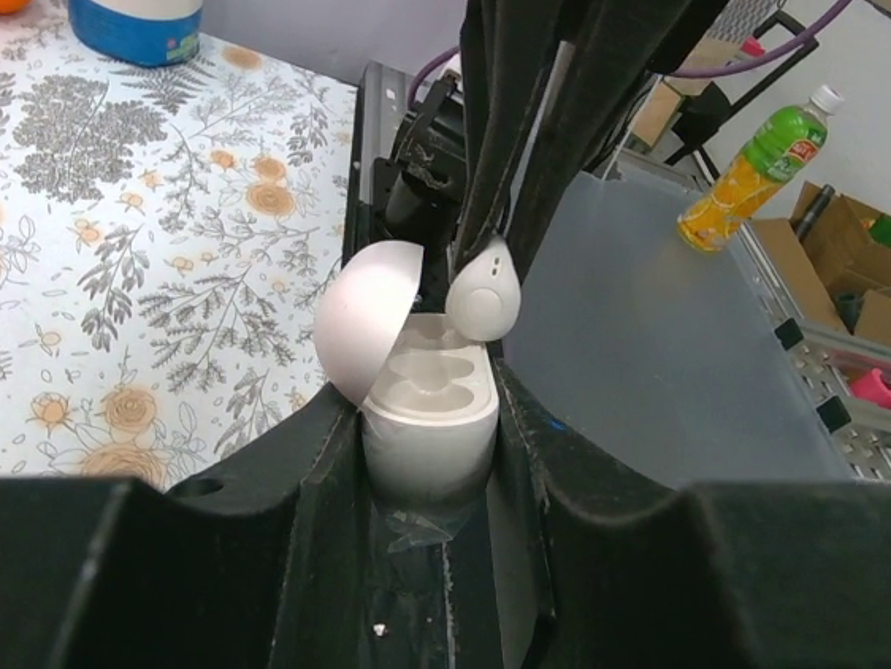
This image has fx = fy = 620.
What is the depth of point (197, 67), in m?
0.597
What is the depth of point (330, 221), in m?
0.526
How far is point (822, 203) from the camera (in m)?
2.157
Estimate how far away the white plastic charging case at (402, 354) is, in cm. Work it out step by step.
Physical size ≈ 4.7 cm
Edges: (361, 252), (464, 505)
Apparent size = √((464 - 361)² + (505 - 252)²) = 273 px
Depth = focal length · physical size / apparent size = 620 · 4.7 / 273 = 10.7 cm
